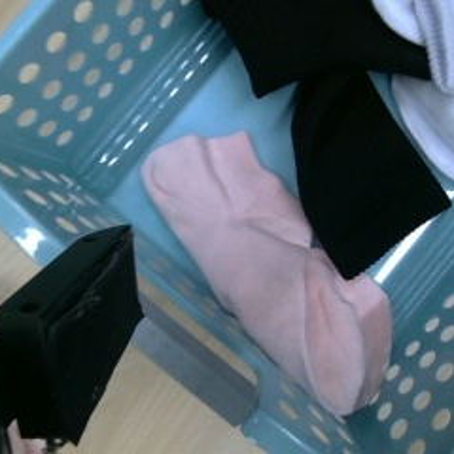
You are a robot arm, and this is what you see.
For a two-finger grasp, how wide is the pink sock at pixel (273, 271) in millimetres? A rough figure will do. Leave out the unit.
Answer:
55
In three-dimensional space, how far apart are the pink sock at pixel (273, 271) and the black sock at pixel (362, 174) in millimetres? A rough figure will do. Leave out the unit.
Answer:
72
